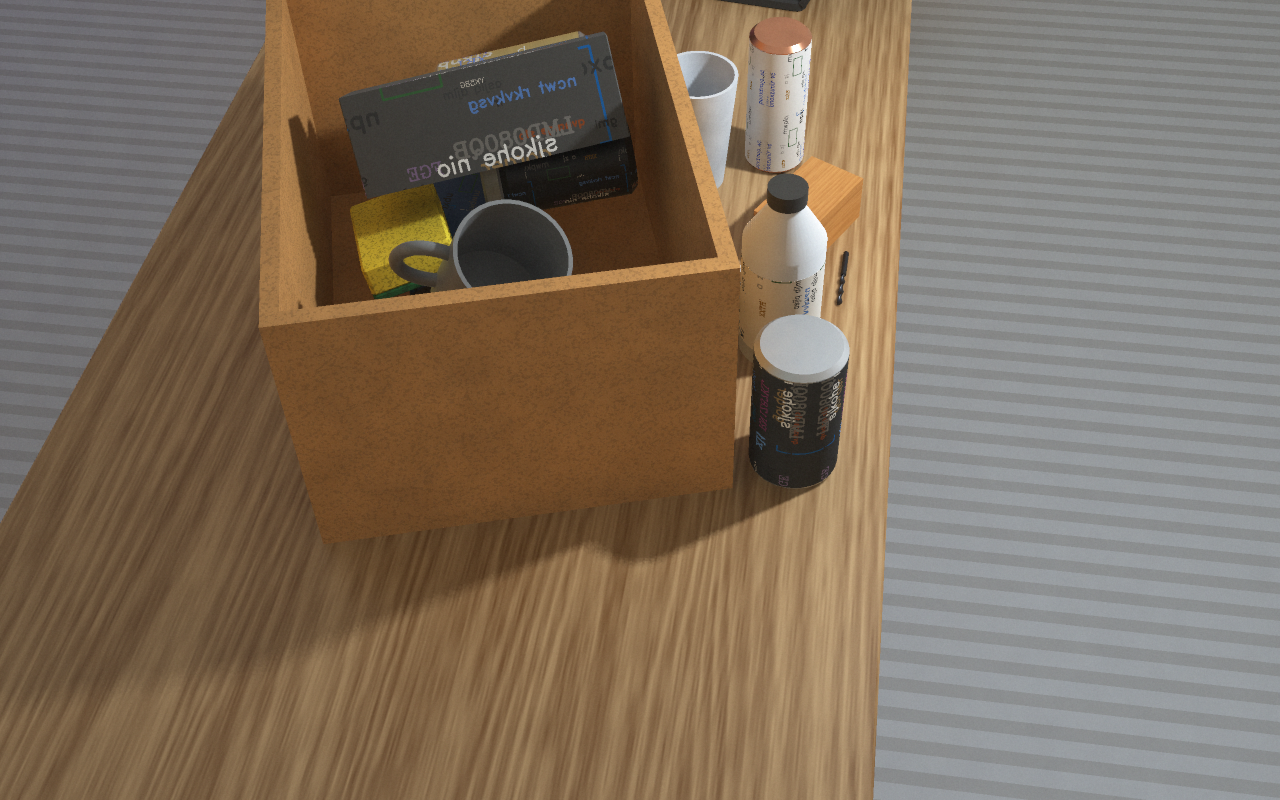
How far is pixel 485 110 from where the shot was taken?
42.69 inches

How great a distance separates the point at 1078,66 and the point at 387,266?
199.3 centimetres

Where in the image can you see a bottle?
[780, 260]

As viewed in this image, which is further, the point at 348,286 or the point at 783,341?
the point at 348,286

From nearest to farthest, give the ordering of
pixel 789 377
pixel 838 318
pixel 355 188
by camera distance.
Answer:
pixel 789 377
pixel 838 318
pixel 355 188

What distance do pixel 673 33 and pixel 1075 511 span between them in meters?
0.953

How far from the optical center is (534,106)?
1.085 m

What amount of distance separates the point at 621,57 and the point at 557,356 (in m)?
0.403

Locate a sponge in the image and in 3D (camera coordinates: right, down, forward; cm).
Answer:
[395, 228], at (-18.6, -13.1, 113.3)

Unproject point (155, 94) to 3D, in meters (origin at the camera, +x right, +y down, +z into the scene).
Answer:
(-0.897, -0.565, 2.752)

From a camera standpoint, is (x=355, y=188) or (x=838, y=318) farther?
(x=355, y=188)

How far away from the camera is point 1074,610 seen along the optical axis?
1943mm

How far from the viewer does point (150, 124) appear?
105.96 inches

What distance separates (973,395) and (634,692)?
1331 millimetres

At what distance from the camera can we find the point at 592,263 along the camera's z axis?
126.1 cm

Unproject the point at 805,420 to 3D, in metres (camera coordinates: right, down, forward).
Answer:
(0.115, 0.014, 1.035)

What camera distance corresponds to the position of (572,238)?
128.3 centimetres

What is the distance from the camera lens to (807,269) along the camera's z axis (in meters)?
1.102

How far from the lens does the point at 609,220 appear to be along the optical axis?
1.298 meters
